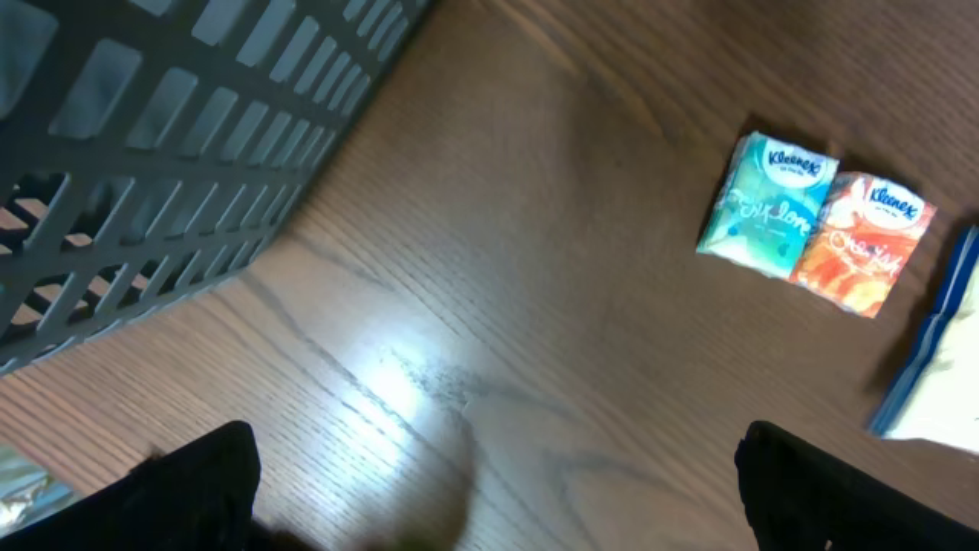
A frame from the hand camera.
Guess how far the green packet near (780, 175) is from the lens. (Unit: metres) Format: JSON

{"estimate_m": 0.282}

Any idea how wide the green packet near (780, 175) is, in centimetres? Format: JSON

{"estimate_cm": 5.4}

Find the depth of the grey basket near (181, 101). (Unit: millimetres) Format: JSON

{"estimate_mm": 153}

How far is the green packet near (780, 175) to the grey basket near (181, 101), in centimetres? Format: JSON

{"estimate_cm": 29.1}

